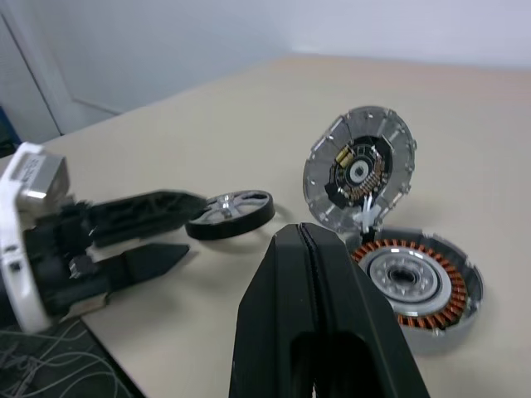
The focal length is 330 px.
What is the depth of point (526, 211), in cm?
28.2
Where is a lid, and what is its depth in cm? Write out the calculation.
Position in the image: (360, 165)
Opposite edges: (314, 217), (403, 122)
Span in the image = √((403 − 314)² + (217 − 122)²) = 130 px
Physical span ≈ 8.8 cm
Depth = focal length × physical span ÷ span in the image = 330 × 8.8 ÷ 130 = 22.3 cm
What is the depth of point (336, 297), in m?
0.063
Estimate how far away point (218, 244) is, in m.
0.295
